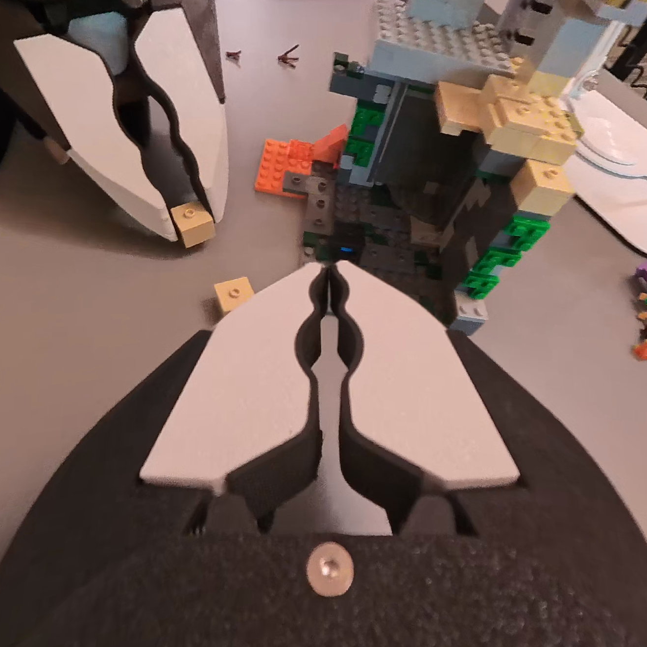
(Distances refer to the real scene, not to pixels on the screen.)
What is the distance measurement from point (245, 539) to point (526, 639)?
0.035 meters

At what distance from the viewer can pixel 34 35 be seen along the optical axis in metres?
0.145

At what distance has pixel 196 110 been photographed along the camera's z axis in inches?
6.85

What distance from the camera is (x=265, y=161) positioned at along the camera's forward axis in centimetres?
24.5

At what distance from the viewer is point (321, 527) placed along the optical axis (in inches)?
6.16

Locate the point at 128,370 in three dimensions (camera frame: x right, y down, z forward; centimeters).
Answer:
(-8.3, 1.9, 17.1)

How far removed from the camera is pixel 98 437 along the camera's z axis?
7.3 centimetres

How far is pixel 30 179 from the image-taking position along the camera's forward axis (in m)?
0.210

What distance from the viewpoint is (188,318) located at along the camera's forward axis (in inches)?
7.40

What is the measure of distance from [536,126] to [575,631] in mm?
152

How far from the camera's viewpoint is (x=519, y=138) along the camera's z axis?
0.475ft

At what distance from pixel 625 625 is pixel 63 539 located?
7.4 cm

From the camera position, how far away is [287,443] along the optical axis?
71 mm

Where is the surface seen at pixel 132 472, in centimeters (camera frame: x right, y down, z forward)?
(-3.1, 2.4, 6.7)

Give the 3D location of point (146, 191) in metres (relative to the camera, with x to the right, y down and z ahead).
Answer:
(-0.079, -0.060, 0.173)

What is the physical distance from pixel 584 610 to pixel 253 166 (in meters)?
0.252

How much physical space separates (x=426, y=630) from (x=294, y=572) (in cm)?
1.6
